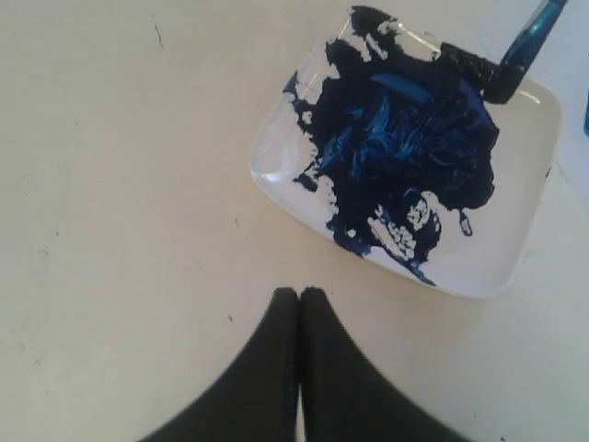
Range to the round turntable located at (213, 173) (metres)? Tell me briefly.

I don't see the round turntable anywhere in the frame.

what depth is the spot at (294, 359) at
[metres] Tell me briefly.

The spot at (294, 359) sits about 0.086 meters away.

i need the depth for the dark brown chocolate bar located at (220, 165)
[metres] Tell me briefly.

There isn't a dark brown chocolate bar in this view.

